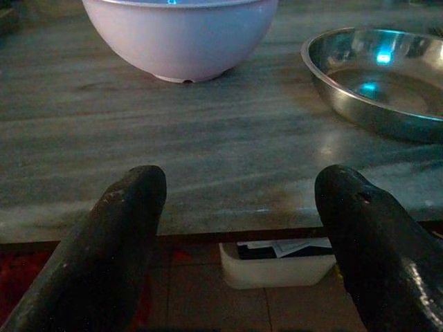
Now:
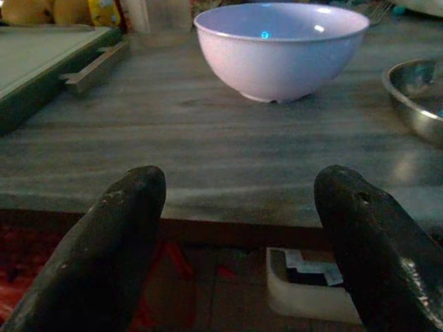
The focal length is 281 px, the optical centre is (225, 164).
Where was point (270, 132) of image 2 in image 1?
[179, 119]
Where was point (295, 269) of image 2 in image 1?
[245, 246]
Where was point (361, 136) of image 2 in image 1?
[281, 118]
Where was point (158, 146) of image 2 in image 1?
[39, 146]
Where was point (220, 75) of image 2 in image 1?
[119, 52]
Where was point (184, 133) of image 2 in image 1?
[75, 126]
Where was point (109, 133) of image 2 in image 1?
out of view
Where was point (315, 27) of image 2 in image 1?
out of view
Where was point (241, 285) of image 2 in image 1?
[196, 266]
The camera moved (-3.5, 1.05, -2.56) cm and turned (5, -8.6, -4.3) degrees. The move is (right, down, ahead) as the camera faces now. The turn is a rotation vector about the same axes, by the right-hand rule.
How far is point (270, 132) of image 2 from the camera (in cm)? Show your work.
In image 1: (179, 119)
Lens distortion: small
Without the rotation = (179, 119) rotated by (-5, 8.6, 4.3) degrees = (224, 143)
Parallax in x = 224 - 270 = -46 px
Pixels from centre = 224 - 225 = -1 px
Depth = (focal length * move right - pixels from centre * move ahead) / parallax = (281 * (-3.5) - (-1) * (-2.56)) / (-46) = (-983.5 - 2.56) / (-46) = -986.06 / (-46) = 21.4 cm
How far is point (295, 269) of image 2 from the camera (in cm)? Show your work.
In image 1: (245, 246)
Lens distortion: small
Without the rotation = (245, 246) rotated by (-5, 8.6, 4.3) degrees = (282, 278)
Parallax in x = 282 - 295 = -13 px
Pixels from centre = 282 - 225 = 57 px
Depth = (focal length * move right - pixels from centre * move ahead) / parallax = (281 * (-3.5) - 57 * (-2.56)) / (-13) = (-983.5 - (-145.92)) / (-13) = -837.58 / (-13) = 64.4 cm
